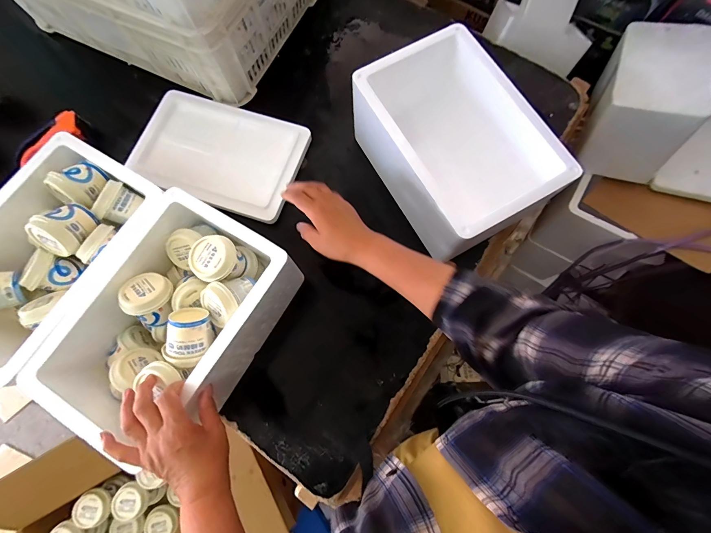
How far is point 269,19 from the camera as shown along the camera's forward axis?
0.64m

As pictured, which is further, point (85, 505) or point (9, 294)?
point (85, 505)

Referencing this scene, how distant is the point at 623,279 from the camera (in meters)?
1.15

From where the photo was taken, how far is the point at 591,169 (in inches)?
29.70

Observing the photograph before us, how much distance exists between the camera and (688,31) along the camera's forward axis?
640mm

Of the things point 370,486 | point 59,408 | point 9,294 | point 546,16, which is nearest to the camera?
point 370,486

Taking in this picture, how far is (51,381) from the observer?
0.42 meters

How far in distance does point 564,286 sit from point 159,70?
1.58 meters

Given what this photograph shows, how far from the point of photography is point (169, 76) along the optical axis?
27.09 inches

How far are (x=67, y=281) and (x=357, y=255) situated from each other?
0.48 meters

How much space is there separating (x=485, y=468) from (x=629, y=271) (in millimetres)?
1255

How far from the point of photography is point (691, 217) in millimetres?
726

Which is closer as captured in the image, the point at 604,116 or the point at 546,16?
the point at 604,116

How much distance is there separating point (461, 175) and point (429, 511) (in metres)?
0.54

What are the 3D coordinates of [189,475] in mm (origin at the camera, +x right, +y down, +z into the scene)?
(-194, 244, 363)

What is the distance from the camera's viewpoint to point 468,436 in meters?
0.28

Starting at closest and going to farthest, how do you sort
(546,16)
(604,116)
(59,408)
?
1. (59,408)
2. (604,116)
3. (546,16)

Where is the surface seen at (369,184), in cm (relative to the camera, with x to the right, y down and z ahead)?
(2.9, -17.1, 64.6)

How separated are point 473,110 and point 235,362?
58.9 centimetres

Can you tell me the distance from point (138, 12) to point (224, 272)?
47.6cm

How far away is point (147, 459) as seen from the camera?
371mm

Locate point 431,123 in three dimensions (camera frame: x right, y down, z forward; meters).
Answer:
(0.149, -0.282, 0.615)
